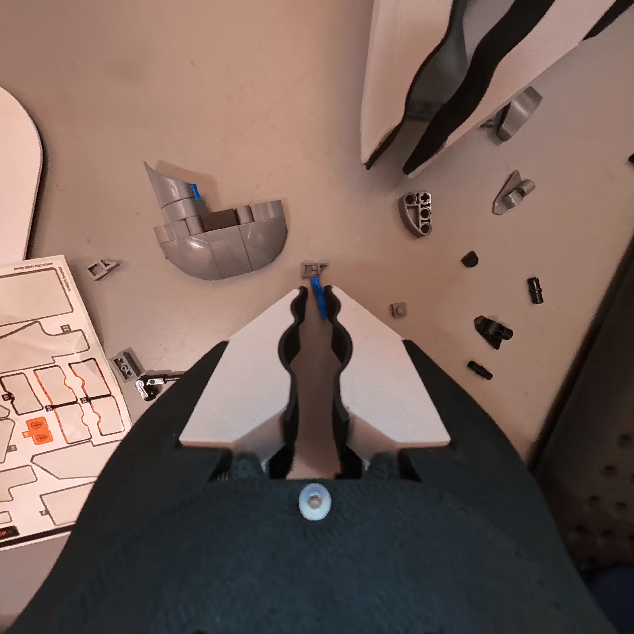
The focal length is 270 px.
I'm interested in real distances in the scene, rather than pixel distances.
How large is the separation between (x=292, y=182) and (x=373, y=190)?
0.148 ft

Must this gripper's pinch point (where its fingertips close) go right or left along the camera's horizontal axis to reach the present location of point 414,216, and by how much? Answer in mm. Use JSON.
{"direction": "right", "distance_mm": 55}

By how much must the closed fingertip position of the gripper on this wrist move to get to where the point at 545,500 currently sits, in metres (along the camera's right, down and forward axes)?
(0.149, 0.134, 0.021)

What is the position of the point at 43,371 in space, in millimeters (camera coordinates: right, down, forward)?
(-150, 30, 146)

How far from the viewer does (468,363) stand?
0.17 meters

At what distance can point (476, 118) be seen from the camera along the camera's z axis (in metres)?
0.10

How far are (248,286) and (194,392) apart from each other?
3.39 inches

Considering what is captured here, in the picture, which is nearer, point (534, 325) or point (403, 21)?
point (403, 21)

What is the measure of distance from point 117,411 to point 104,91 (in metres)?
0.17

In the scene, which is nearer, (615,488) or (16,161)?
(16,161)

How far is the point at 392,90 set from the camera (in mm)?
95

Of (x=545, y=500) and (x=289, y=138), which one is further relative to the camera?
(x=545, y=500)

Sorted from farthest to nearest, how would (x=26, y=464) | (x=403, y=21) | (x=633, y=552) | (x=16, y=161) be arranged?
1. (x=633, y=552)
2. (x=26, y=464)
3. (x=16, y=161)
4. (x=403, y=21)

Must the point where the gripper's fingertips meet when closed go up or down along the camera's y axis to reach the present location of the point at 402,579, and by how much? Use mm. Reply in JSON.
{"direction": "down", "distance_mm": 55}

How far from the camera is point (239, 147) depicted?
5.50 inches

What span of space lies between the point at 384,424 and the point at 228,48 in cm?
18.3

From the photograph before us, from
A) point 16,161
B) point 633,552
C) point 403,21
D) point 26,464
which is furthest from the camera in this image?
point 633,552

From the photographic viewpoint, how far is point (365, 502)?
0.05m

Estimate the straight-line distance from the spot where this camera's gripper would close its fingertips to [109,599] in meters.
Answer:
0.13

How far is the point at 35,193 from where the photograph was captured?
133mm

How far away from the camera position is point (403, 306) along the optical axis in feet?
0.52

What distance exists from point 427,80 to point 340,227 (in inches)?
3.46

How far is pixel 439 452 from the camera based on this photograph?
0.06 meters

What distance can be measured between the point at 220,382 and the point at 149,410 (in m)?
0.02

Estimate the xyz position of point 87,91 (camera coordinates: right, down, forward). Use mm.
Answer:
(-112, -110, 130)

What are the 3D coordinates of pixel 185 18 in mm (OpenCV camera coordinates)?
(-64, -144, 128)

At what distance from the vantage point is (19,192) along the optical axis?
0.433 ft
